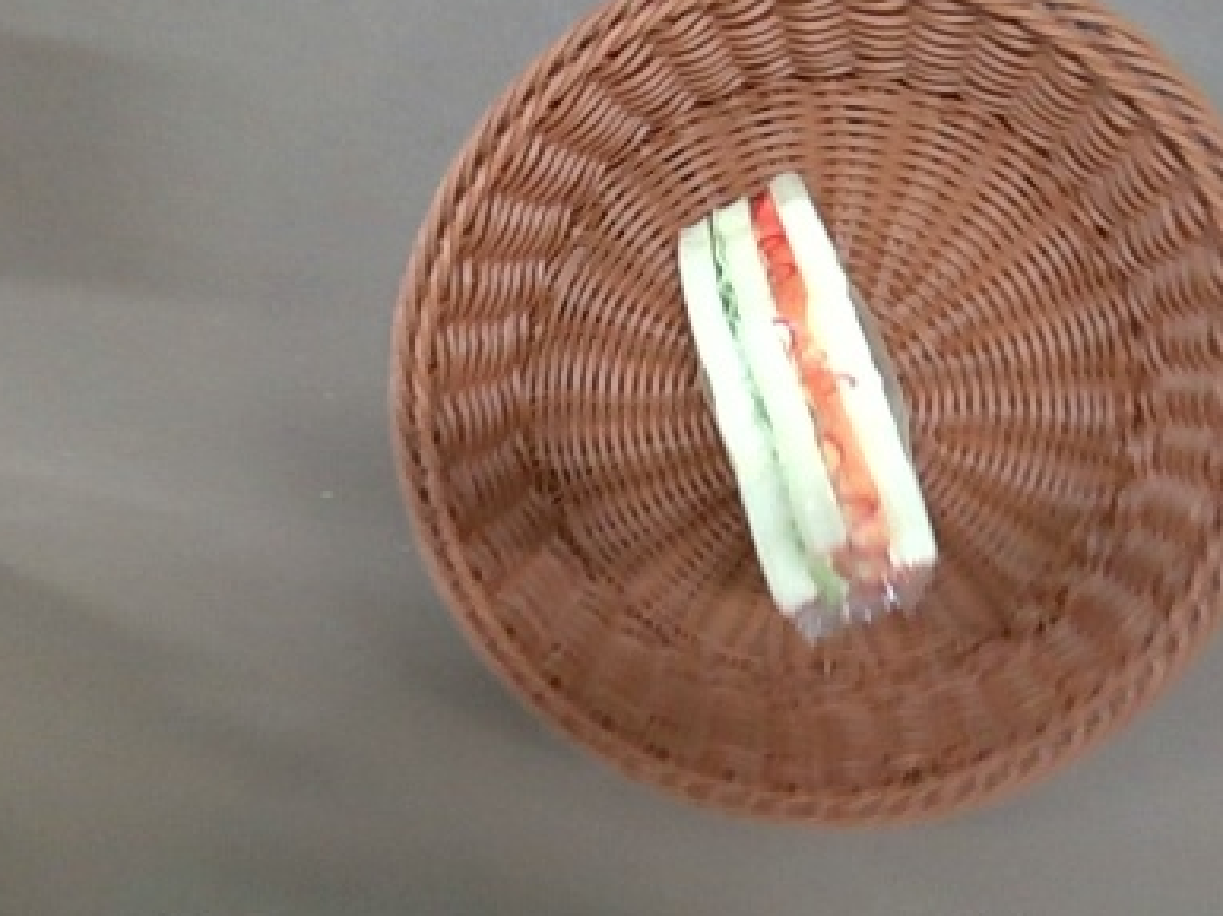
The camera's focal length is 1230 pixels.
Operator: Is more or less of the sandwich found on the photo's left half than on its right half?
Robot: less
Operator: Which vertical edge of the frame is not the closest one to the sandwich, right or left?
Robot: left
